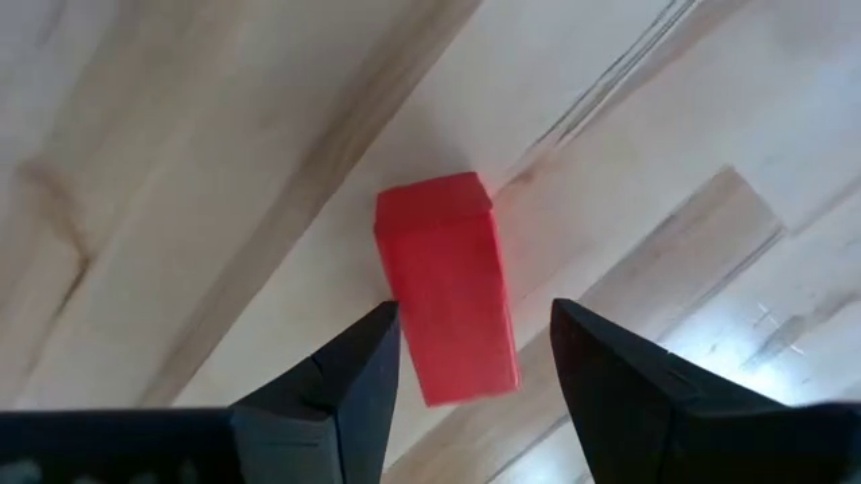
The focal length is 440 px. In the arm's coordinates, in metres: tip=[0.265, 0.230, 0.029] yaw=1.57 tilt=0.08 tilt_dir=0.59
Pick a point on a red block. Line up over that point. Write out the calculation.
Red block: pixel (435, 229)
Where the gripper would land: (476, 307)
Error right in the picture ~ -0.010 m
Error up in the picture ~ 0.023 m
Picture right, in the arm's axes = (cos(yaw), sin(yaw)) = (cos(1.57), sin(1.57)) = (0.001, 1.000)
Picture up, in the arm's axes = (-sin(yaw), cos(yaw)) = (-1.000, 0.001)
Move = error right * picture right + error up * picture up = -0.010 * (0.001, 1.000) + 0.023 * (-1.000, 0.001) = (-0.023, -0.010) m
Target = tip + move = (0.265, 0.230) + (-0.023, -0.010) = (0.242, 0.220) m
Length of the move = sqrt((-0.023)**2 + (-0.010)**2) = 0.025 m
Lined up to begin with (within 0.02 m)? 0.025 >= 0.02, so no
